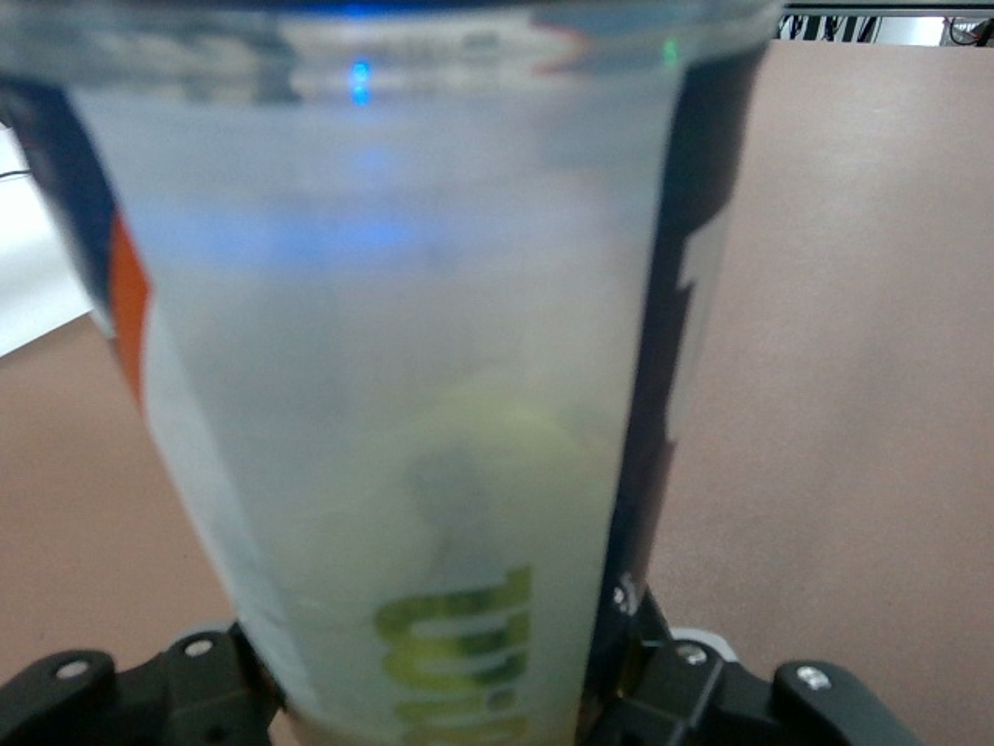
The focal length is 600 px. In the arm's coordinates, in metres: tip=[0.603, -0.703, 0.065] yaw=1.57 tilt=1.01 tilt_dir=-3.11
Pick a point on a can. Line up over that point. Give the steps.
Can: pixel (404, 356)
Going straight down, the gripper lands at: (485, 717)
Error right in the image ≈ 0.008 m, after correcting for the viewing angle (in raw pixels, the point is left of the landing spot)
Error up in the image ≈ -0.042 m, after correcting for the viewing angle (in raw pixels, the point is above the landing spot)
Image right, in the arm's axes = (cos(yaw), sin(yaw)) = (cos(1.57), sin(1.57)) = (0.001, 1.000)
Image up, in the arm's axes = (-sin(yaw), cos(yaw)) = (-1.000, 0.001)
Move = error right × image right + error up × image up = 0.008 × (0.001, 1.000) + (-0.042) × (-1.000, 0.001) = (0.042, 0.008) m
New position = tip + move = (0.603, -0.703) + (0.042, 0.008) = (0.645, -0.695) m
Length of the move = √(0.042² + 0.008²) = 0.043 m
Lined up already (within 0.02 m)? 0.043 ≥ 0.02, so no
